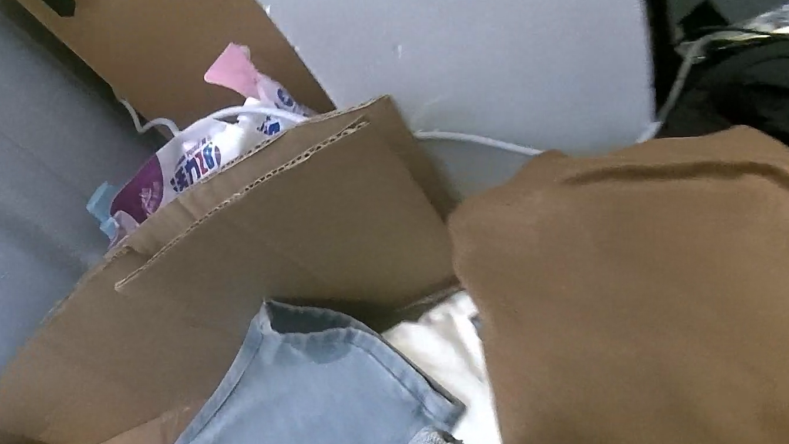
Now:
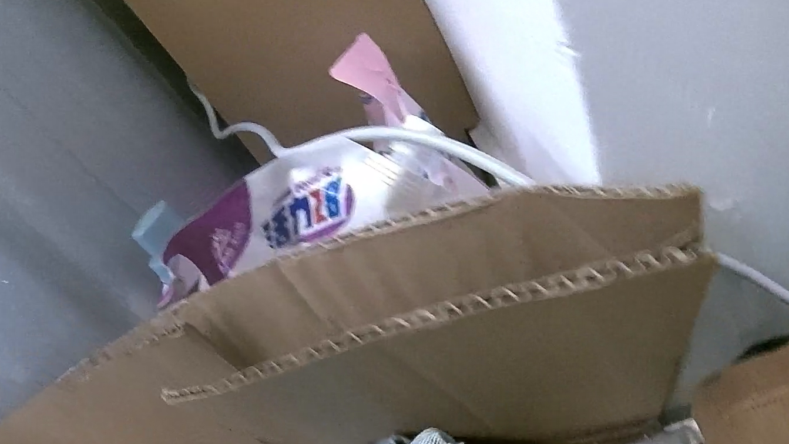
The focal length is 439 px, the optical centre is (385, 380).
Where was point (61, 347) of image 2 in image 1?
[38, 308]
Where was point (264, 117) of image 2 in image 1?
[169, 113]
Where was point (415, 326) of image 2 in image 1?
[242, 205]
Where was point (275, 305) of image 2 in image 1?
[180, 225]
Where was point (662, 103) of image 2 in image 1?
[362, 53]
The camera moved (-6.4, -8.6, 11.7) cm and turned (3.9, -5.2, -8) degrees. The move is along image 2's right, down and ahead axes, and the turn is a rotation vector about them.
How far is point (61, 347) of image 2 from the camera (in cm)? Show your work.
Same point in image 1: (38, 308)
Lens distortion: too large to triangulate
Estimated depth ≈ 34.9 cm
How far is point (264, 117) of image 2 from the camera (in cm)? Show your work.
Same point in image 1: (169, 113)
Lens distortion: too large to triangulate
Estimated depth ≈ 40.1 cm
